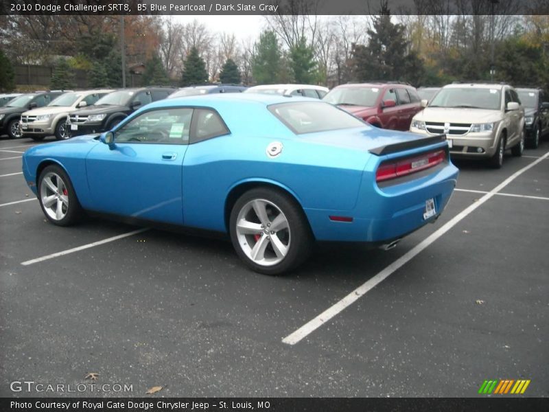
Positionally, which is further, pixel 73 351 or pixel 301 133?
pixel 301 133

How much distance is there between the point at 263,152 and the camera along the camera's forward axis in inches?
189

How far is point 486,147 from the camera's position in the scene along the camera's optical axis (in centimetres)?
1072

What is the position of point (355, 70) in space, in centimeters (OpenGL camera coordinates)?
(681, 1135, -4678)

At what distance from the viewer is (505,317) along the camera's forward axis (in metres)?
4.05

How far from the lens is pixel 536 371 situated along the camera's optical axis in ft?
10.8

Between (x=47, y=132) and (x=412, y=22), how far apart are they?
47.5 meters

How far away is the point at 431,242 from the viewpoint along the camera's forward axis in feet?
19.4

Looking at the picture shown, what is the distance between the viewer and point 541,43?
21953 mm

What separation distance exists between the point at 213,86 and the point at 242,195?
1279 cm

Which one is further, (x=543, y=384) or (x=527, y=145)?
(x=527, y=145)

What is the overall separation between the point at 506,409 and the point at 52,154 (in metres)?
5.48

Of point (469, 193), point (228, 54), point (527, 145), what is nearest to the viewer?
point (469, 193)

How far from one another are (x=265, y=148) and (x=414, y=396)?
8.24 ft

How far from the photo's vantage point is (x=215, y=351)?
3.55 meters

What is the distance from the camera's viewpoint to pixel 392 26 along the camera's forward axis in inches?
1779

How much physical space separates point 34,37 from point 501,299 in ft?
181

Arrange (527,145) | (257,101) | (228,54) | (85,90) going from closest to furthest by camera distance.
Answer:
(257,101), (527,145), (85,90), (228,54)

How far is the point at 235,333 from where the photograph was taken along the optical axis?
3812mm

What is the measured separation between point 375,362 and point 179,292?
1819 mm

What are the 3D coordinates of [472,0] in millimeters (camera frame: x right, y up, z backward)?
(16274, 16894, -45938)

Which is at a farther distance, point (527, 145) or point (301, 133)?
point (527, 145)

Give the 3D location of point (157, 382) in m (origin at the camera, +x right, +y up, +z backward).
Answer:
(-0.67, -1.01, -3.18)
